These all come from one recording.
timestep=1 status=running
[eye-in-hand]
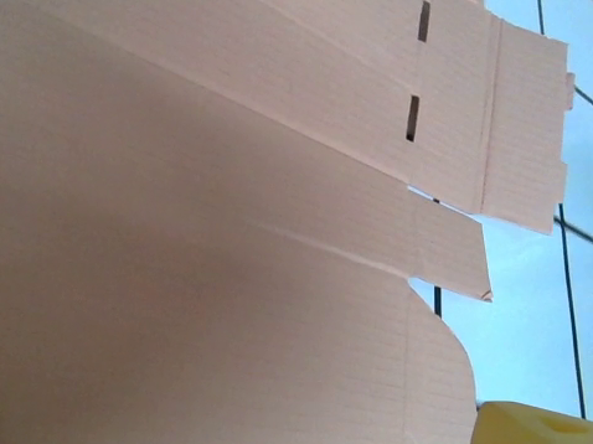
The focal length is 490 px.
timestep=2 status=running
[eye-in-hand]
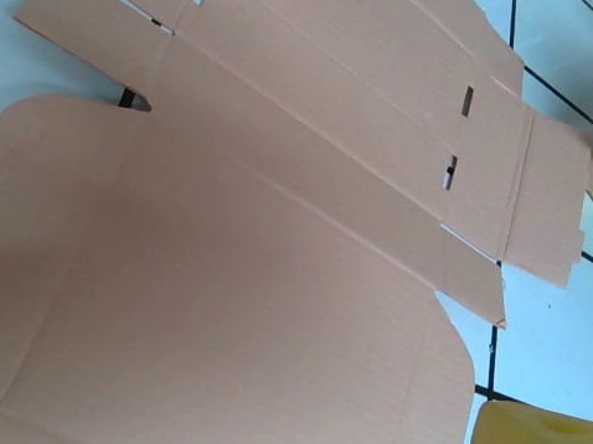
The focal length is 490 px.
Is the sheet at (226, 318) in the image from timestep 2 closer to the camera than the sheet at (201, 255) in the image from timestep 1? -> No.
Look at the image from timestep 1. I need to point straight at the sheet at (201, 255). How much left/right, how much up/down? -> Left: 8 millimeters and up: 10 millimeters.
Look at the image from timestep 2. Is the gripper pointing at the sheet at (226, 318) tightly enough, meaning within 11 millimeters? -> No.
